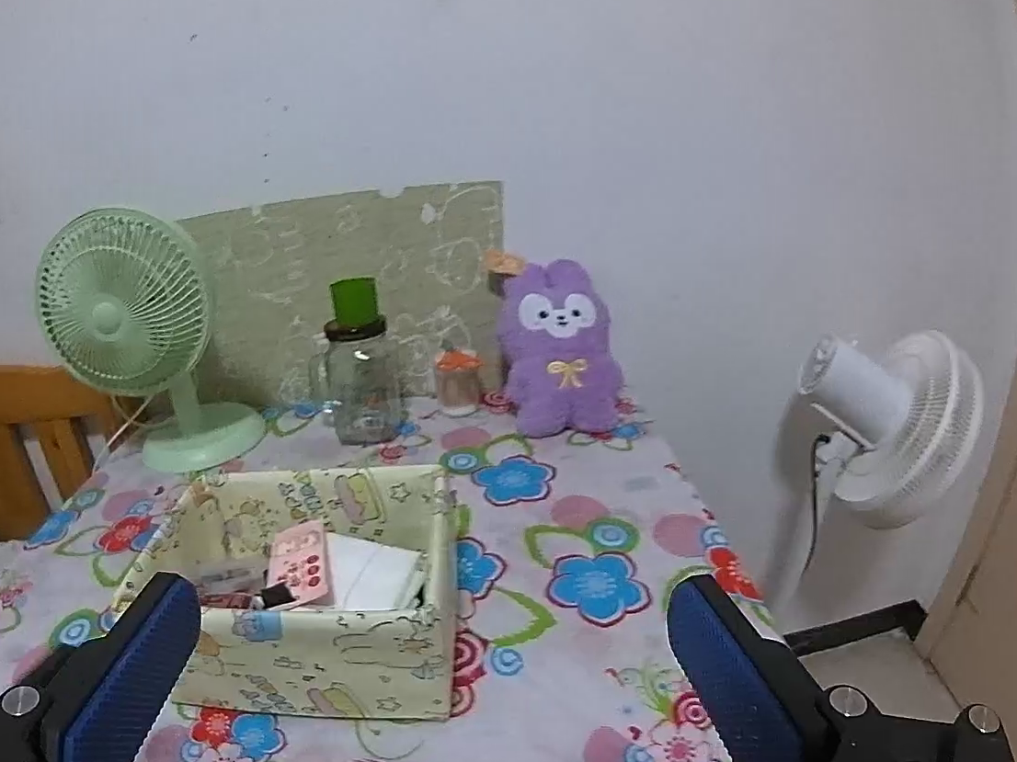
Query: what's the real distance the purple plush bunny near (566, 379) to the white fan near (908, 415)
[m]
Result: ~0.474 metres
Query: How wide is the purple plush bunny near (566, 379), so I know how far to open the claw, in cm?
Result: I'd say 12.3 centimetres.
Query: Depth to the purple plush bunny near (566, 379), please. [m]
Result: That's 0.619 metres.
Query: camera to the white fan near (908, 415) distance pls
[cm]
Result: Somewhere near 54.1 centimetres.
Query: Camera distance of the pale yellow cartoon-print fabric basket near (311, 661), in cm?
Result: Somewhere near 28.6 centimetres.
